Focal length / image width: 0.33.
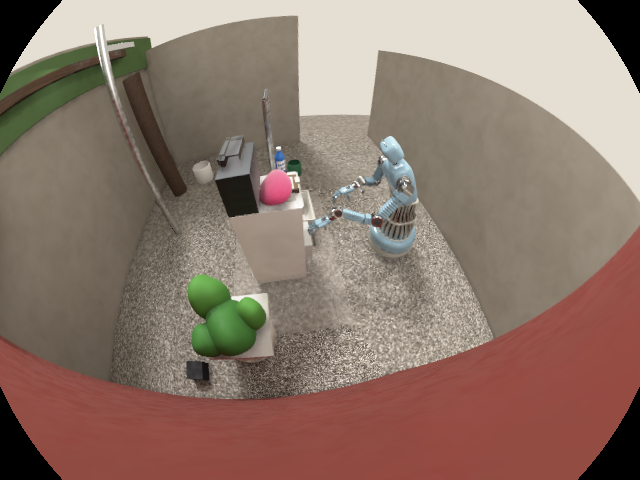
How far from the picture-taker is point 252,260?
1556 millimetres

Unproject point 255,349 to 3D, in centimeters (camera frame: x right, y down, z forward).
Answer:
(-40.0, 67.9, 115.4)

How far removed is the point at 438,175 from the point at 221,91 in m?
3.364

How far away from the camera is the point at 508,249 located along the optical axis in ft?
4.322

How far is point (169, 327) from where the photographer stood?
149.8 centimetres

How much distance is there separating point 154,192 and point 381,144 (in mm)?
2139

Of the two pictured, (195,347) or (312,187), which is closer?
(195,347)

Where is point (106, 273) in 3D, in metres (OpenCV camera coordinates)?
(-2.273, 0.357, 1.417)

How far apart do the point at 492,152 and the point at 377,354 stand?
6.506 feet

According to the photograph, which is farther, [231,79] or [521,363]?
[231,79]

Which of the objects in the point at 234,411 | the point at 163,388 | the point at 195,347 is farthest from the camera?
the point at 163,388

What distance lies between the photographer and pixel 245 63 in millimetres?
2263

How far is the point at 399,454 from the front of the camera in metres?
0.087

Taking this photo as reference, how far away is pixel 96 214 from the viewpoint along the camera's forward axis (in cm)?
132.1

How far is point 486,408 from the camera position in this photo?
0.314 feet

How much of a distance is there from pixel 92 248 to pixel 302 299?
7.346 ft

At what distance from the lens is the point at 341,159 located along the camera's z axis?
3.221 m

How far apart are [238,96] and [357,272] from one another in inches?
123.99

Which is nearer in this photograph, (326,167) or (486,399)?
(486,399)

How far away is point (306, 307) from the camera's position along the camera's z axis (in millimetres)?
1719

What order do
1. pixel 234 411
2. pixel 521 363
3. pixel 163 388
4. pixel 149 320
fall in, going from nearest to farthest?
pixel 521 363
pixel 234 411
pixel 163 388
pixel 149 320

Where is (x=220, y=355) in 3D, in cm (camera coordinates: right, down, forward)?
(-63.1, 73.2, 110.5)

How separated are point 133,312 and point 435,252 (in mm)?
3342
